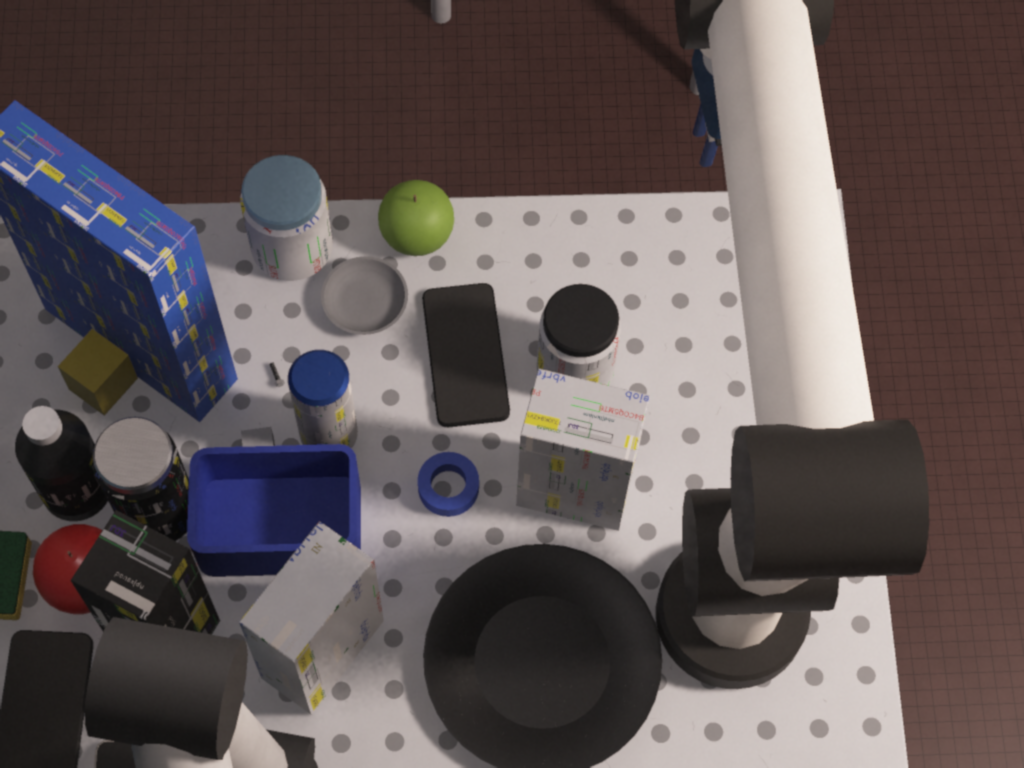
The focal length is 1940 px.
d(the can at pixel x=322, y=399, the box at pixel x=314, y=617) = 21 cm.
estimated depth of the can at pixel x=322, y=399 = 164 cm.
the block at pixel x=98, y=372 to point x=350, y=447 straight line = 24 cm.
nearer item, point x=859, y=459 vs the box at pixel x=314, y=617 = Point x=859, y=459.
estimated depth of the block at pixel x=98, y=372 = 174 cm.
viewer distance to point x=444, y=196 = 181 cm.
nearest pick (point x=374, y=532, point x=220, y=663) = Point x=220, y=663.
